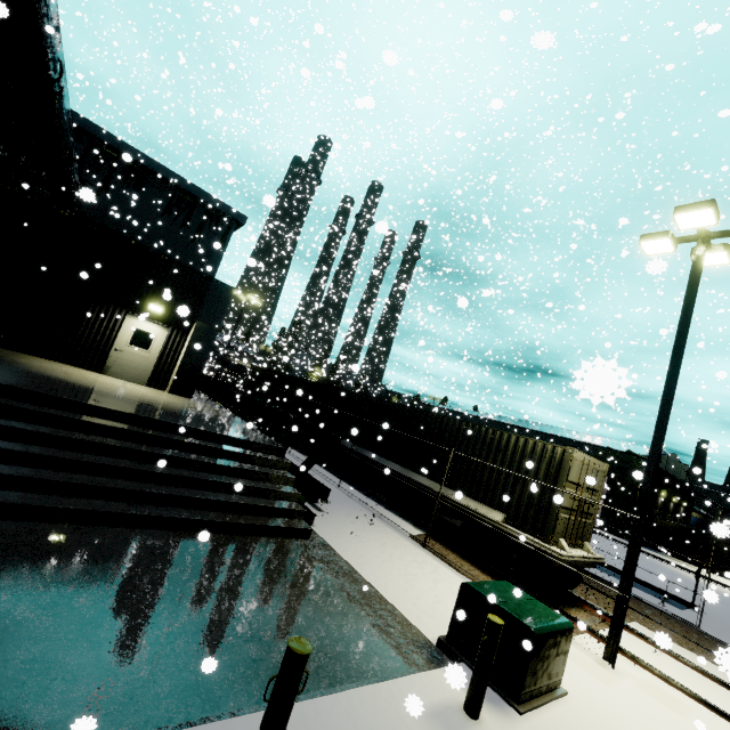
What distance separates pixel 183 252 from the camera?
2914 centimetres

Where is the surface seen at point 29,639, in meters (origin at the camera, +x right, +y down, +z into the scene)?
(-3.38, 2.76, 3.68)

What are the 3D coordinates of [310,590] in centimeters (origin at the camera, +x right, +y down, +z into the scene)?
(-95, 397, 643)

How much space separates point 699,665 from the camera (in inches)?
354

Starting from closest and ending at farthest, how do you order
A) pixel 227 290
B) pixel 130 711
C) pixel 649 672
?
pixel 130 711 < pixel 649 672 < pixel 227 290

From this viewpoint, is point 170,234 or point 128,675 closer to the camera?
point 128,675

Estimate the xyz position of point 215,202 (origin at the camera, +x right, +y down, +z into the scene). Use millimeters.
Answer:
(-11969, -12970, 29125)

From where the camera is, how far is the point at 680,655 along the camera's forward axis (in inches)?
348

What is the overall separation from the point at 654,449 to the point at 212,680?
9120 millimetres

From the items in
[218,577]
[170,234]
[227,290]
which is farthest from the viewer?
[170,234]

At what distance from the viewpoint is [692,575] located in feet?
89.8

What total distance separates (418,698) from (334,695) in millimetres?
2086

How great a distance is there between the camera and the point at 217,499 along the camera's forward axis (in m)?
7.89

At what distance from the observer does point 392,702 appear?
439cm

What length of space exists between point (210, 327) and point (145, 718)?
13.7m

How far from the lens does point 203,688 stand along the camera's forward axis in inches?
149

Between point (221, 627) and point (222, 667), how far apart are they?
0.68 meters

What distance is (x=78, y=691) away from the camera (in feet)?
10.9

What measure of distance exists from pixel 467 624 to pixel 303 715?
317cm

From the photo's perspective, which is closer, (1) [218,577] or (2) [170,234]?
(1) [218,577]

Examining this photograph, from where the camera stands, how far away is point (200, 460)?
8539mm

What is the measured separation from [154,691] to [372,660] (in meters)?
2.82

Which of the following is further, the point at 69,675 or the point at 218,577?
the point at 218,577
